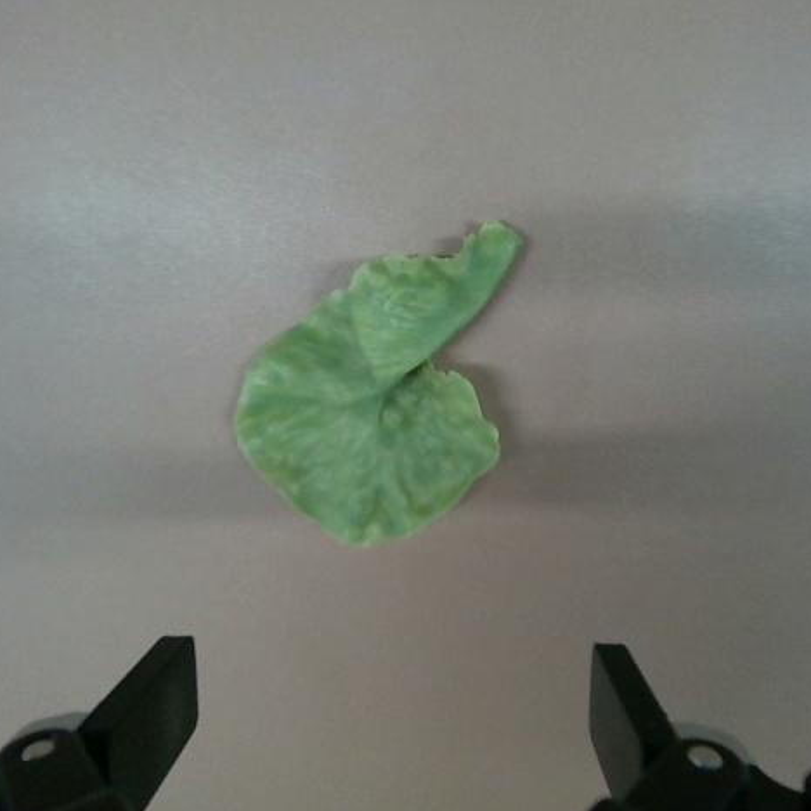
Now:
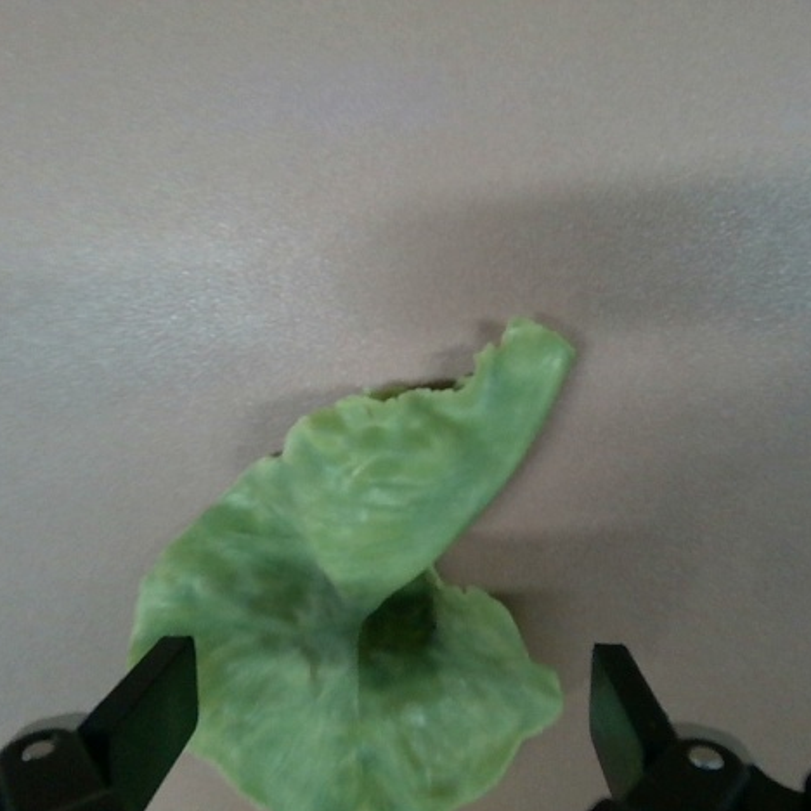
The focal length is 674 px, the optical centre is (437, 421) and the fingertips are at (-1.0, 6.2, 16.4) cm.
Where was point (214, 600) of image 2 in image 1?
[293, 380]
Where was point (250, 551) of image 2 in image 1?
[317, 353]
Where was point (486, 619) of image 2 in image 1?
[458, 393]
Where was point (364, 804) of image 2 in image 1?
[374, 518]
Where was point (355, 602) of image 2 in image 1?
[383, 377]
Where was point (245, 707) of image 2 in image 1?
[305, 456]
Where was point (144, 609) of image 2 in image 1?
[249, 385]
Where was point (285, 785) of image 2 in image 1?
[325, 505]
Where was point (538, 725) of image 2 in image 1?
[484, 468]
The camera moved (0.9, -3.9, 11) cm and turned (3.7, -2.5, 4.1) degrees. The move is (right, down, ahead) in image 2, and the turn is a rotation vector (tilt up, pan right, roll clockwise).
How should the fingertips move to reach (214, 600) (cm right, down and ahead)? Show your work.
Match in image 1: (293, 380)
Lens distortion: small
Without the rotation = (293, 380) rotated by (-3.7, 2.5, -4.1) degrees = (323, 433)
Parallax in y = 433 − 600 = -167 px
Pixels from centre = 433 − 421 = 12 px
Depth = (focal length × move down − pixels from centre × move ahead) ÷ parallax = (674 × (-3.9) − 12 × 11) ÷ (-167) = (-2628.6 − 132) ÷ (-167) = -2760.6 ÷ (-167) = 16.5 cm
Right of the camera = (x − centre x) × depth ÷ focal length = (214 − 437) × 16.5 ÷ 674 = -5.5 cm
Down from the camera = (y − centre y) × depth ÷ focal length = (600 − 421) × 16.5 ÷ 674 = 4.4 cm
From the fingertips = (right, down, depth) − fingertips = (-5.5, 4.4, 16.5) − (-1.0, 6.2, 16.4) = (-4.5, -1.8, 0.1) cm
Between the fingers? no
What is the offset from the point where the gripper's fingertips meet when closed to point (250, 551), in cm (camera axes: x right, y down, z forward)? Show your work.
Match in image 1: (317, 353)
Lens distortion: small
Without the rotation = (317, 353) rotated by (-3.7, 2.5, -4.1) degrees = (345, 405)
Parallax in y = 405 − 551 = -146 px
Pixels from centre = 405 − 421 = -16 px
Depth = (focal length × move down − pixels from centre × move ahead) ÷ parallax = (674 × (-3.9) − (-16) × 11) ÷ (-146) = (-2628.6 − (-176)) ÷ (-146) = -2452.6 ÷ (-146) = 16.8 cm
Right of the camera = (x − centre x) × depth ÷ focal length = (250 − 437) × 16.8 ÷ 674 = -4.7 cm
Down from the camera = (y − centre y) × depth ÷ focal length = (551 − 421) × 16.8 ÷ 674 = 3.2 cm
From the fingertips = (right, down, depth) − fingertips = (-4.7, 3.2, 16.8) − (-1.0, 6.2, 16.4) = (-3.7, -3.0, 0.4) cm
Between the fingers? no
